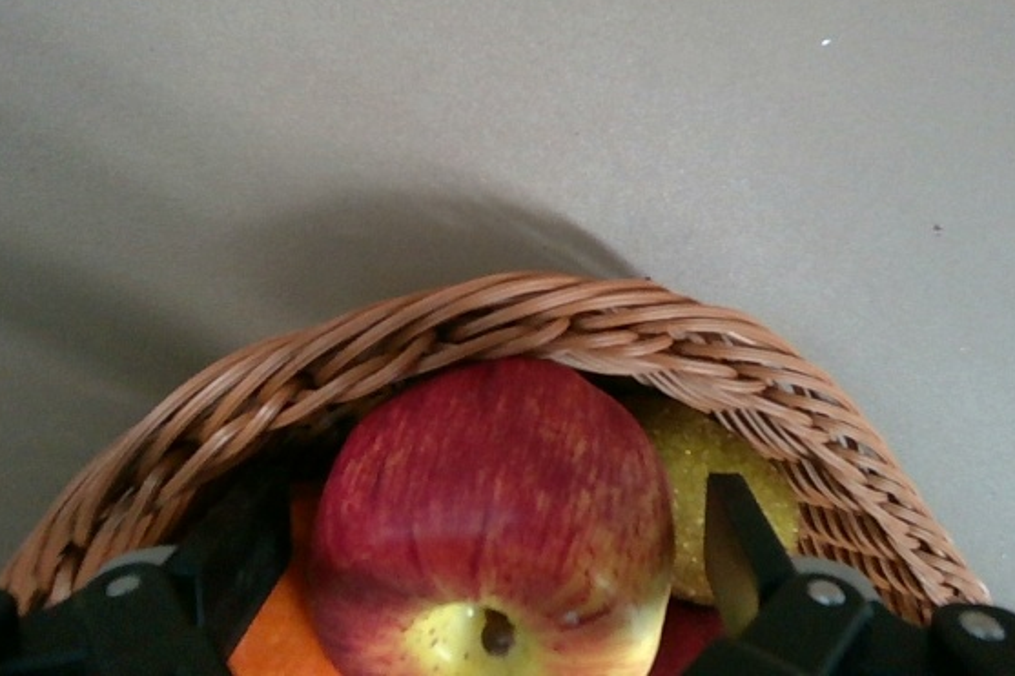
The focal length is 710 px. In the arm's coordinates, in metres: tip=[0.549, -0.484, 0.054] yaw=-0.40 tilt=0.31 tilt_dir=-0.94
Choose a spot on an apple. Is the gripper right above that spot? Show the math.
Apple: pixel (494, 538)
Going straight down, the gripper lands at: (499, 513)
Offset right in the picture ≈ -0.009 m
Offset up in the picture ≈ 0.027 m, after correcting for the viewing angle (in raw pixels, the point is below the landing spot)
Picture right, in the arm's axes = (cos(yaw), sin(yaw)) = (cos(-0.40), sin(-0.40)) = (0.921, -0.389)
Picture up, in the arm's axes = (-sin(yaw), cos(yaw)) = (0.389, 0.921)
Move = offset right × picture right + offset up × picture up = -0.009 × (0.921, -0.389) + 0.027 × (0.389, 0.921) = (0.002, 0.028) m
Target = tip + move = (0.549, -0.484) + (0.002, 0.028) = (0.551, -0.456) m
Distance to move = √(0.002² + 0.028²) = 0.028 m
Lined up (within 0.02 m)? 0.028 ≥ 0.02, so no
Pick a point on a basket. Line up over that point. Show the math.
Basket: pixel (285, 394)
Going straight down, the gripper lands at: (499, 513)
Offset right in the picture ≈ -0.043 m
Offset up in the picture ≈ 0.039 m
Picture right, in the arm's axes = (cos(yaw), sin(yaw)) = (cos(-0.40), sin(-0.40)) = (0.921, -0.389)
Picture up, in the arm's axes = (-sin(yaw), cos(yaw)) = (0.389, 0.921)
Move = offset right × picture right + offset up × picture up = -0.043 × (0.921, -0.389) + 0.039 × (0.389, 0.921) = (-0.024, 0.053) m
Target = tip + move = (0.549, -0.484) + (-0.024, 0.053) = (0.525, -0.431) m
Distance to move = √((-0.024)² + 0.053²) = 0.058 m
Lined up to begin with (within 0.02 m)? 0.058 ≥ 0.02, so no
